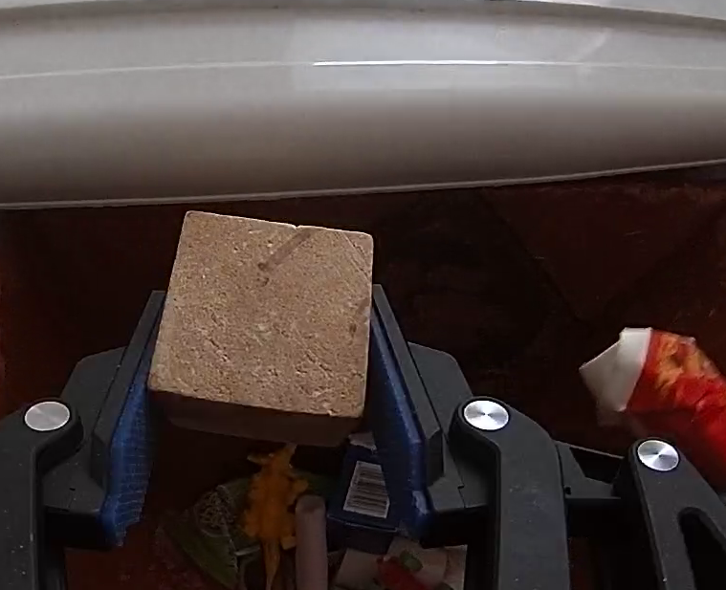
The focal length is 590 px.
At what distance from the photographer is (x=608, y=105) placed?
19.4cm

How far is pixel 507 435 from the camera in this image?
81 millimetres

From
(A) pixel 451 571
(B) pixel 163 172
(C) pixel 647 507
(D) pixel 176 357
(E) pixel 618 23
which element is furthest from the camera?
(A) pixel 451 571

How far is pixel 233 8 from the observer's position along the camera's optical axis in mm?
184

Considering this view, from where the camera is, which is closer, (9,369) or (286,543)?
(9,369)

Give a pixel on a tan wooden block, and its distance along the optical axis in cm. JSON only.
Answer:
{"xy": [265, 324], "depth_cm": 9.6}

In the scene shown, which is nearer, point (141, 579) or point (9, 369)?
point (9, 369)

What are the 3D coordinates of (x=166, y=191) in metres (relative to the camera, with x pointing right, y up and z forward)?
(-0.057, 0.029, 0.163)

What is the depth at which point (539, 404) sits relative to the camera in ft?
1.299

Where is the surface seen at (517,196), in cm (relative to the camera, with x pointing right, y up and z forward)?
(6.3, 3.7, 22.9)

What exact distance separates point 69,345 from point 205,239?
0.157 m

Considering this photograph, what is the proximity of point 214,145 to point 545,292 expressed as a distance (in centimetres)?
19.6

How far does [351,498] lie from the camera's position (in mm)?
393

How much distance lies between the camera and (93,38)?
0.548ft

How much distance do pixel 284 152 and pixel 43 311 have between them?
0.117 m

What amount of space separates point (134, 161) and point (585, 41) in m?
0.181

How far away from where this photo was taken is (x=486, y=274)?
0.276 meters

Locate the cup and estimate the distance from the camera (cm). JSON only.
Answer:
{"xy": [692, 420], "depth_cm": 14.8}

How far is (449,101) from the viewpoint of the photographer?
0.177 metres
